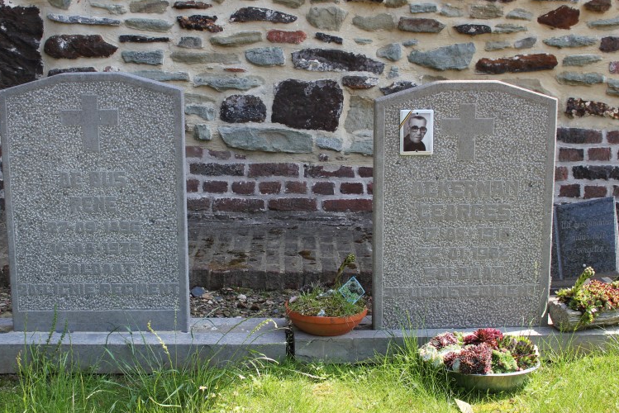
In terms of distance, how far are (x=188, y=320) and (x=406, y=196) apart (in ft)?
3.63

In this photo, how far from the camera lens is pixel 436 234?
3.29 meters

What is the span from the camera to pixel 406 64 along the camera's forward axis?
4.96m

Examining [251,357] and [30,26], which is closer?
[251,357]

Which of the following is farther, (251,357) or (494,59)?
(494,59)

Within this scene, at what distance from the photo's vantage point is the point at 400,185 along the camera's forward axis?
10.7 ft

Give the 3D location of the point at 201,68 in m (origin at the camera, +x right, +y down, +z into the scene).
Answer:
(-0.71, -0.91, 4.91)

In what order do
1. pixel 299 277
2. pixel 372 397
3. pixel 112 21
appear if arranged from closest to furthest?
pixel 372 397 → pixel 299 277 → pixel 112 21

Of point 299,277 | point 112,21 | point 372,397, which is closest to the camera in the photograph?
point 372,397

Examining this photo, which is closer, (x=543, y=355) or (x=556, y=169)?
(x=543, y=355)

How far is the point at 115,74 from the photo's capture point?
3119 mm

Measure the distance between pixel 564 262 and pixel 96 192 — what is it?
2.45 meters

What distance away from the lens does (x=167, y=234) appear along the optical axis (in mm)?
3238

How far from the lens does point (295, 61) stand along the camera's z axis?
4907 mm

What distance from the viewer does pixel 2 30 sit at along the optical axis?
4813 mm

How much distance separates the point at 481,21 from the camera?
4893 millimetres

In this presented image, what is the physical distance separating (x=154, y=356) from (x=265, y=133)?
222 centimetres

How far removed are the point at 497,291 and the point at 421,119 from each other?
0.85 m

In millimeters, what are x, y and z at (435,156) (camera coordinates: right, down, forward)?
(543, -216, 3240)

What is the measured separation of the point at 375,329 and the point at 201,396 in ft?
2.94

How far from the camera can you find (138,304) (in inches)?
130

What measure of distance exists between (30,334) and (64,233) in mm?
466

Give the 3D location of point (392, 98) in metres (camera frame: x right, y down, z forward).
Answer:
(0.35, -0.46, 3.17)
